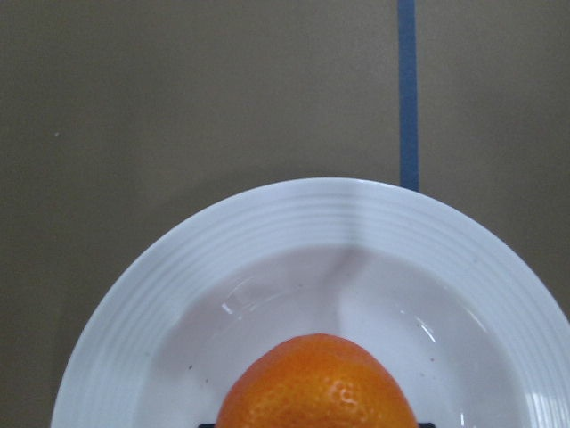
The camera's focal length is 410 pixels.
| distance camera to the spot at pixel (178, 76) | 22 cm |
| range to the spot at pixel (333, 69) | 22 cm |
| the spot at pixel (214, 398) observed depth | 18 cm |
